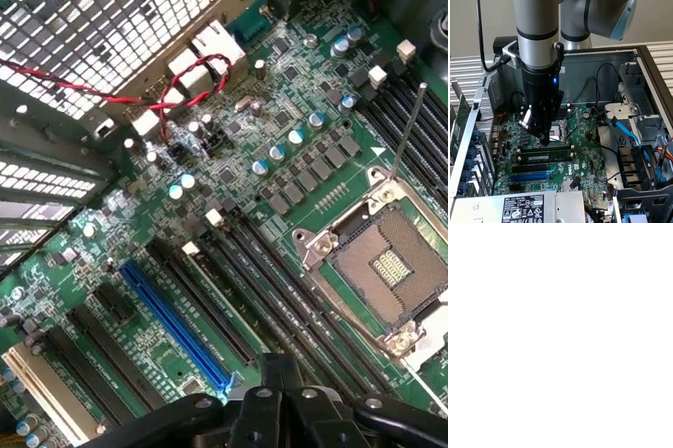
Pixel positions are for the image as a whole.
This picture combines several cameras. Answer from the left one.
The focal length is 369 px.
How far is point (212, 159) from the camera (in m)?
0.216
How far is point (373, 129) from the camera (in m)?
0.212
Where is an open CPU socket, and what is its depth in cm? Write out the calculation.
Location: (391, 266)
Opposite edges: (339, 314), (445, 226)
Apparent size = √((445 - 339)² + (314 - 226)²) = 138 px
True size ≈ 7.9 cm
Depth = focal length · true size / apparent size = 369 · 7.9 / 138 = 21.1 cm
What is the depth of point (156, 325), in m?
0.219
